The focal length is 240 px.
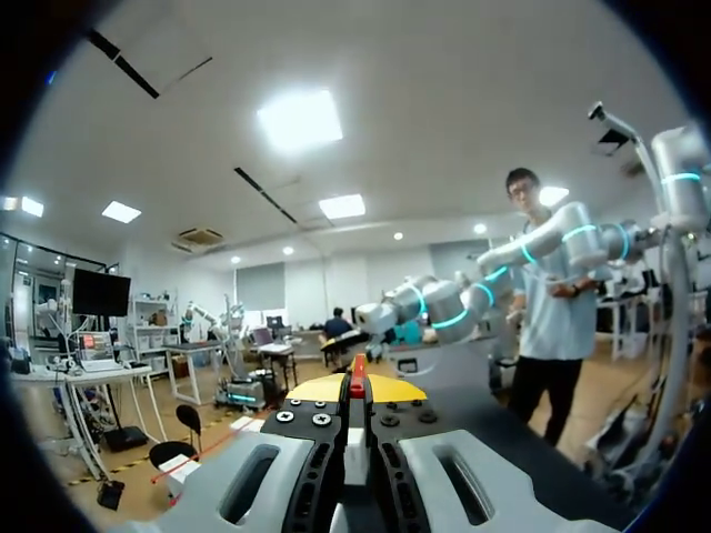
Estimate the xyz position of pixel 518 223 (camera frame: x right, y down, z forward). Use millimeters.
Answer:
(3492, -1139, 4304)

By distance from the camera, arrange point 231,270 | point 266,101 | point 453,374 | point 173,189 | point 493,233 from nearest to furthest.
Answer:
point 266,101 → point 453,374 → point 173,189 → point 493,233 → point 231,270

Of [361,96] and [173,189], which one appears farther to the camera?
[173,189]

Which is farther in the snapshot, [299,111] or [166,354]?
[166,354]

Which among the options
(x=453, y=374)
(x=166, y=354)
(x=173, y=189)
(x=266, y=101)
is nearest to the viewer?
(x=266, y=101)

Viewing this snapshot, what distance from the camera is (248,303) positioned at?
5212 mm

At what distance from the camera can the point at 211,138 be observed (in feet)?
4.928

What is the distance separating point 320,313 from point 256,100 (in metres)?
4.297

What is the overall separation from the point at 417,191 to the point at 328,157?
148.3 cm

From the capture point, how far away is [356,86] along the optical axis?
1.327 metres

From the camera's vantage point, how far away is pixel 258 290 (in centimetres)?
524.0

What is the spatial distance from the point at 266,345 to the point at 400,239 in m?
3.385

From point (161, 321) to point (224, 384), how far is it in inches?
84.63

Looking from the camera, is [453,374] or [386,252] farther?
[386,252]

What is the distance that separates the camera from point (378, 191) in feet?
10.024

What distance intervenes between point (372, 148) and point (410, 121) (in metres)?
0.502

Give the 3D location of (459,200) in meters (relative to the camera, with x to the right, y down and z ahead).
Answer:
(1.607, -1.220, 3.481)

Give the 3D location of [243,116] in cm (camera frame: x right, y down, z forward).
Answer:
(-93.6, -127.2, 139.1)

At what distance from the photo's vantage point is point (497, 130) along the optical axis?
177.9 centimetres

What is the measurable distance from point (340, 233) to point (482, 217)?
273.6 centimetres

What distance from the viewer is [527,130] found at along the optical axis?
168.3 centimetres

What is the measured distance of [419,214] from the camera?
3973mm

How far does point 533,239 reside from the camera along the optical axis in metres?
0.588
